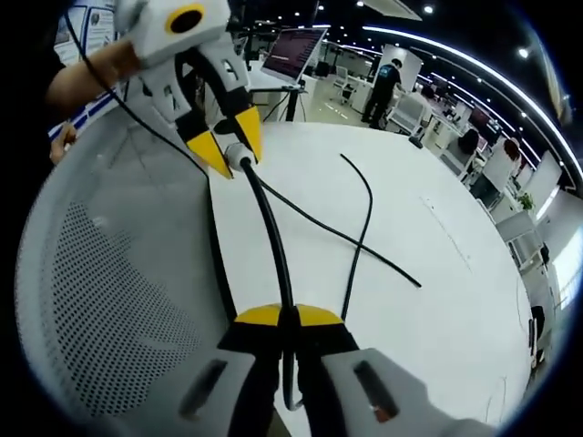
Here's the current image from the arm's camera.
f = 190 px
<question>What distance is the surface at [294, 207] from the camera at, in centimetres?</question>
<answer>About 37.2 centimetres from the camera.</answer>
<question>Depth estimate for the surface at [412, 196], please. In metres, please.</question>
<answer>Roughly 0.499 metres.</answer>
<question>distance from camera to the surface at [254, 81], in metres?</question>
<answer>It's roughly 0.522 metres from the lens.</answer>
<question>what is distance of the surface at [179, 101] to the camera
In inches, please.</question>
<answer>Approximately 4.3 inches.</answer>
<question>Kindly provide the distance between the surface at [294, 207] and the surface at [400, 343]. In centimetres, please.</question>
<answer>Around 31.9 centimetres.</answer>
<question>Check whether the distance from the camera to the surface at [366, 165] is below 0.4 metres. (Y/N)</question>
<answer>N.</answer>
